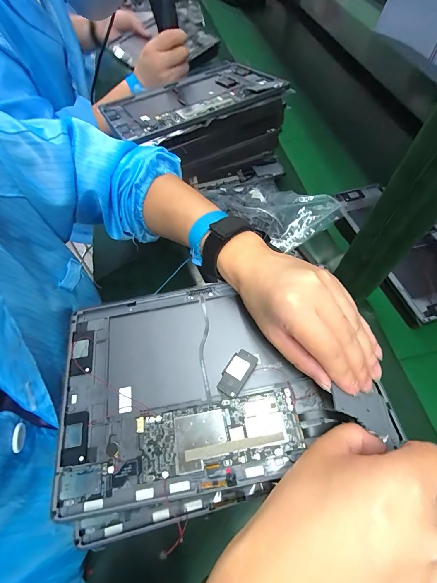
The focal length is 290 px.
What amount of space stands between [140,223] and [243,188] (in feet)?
0.77

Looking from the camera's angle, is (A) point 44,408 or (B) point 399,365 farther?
(B) point 399,365

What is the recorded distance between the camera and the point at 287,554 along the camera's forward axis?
140mm

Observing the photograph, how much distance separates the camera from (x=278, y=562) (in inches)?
5.49

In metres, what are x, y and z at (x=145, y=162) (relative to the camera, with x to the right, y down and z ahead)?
(-0.076, -0.135, 0.300)

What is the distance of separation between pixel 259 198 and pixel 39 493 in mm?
464

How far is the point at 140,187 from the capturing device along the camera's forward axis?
0.31 meters

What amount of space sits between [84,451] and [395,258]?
34.7 centimetres

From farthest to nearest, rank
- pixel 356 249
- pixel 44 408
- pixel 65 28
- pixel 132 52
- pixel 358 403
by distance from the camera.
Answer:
pixel 132 52 → pixel 65 28 → pixel 356 249 → pixel 44 408 → pixel 358 403

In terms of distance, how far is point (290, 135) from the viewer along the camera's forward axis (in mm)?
633

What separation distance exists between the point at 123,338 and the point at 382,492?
0.22m

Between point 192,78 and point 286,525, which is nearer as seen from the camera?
point 286,525

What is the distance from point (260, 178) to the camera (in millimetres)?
508

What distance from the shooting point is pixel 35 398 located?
21.8 centimetres

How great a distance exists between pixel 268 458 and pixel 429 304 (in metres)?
0.33

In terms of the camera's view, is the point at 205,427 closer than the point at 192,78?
Yes

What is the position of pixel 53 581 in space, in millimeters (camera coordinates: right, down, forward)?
(-133, 233, 231)

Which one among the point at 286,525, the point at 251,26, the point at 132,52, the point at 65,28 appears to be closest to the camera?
the point at 286,525

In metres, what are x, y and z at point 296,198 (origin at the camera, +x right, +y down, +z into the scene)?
(0.125, -0.149, 0.461)

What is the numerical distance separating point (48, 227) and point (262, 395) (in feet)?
0.81

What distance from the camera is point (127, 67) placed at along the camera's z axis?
0.69 metres

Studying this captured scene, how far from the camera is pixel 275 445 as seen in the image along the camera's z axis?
0.21 m

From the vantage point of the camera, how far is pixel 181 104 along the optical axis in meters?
0.43
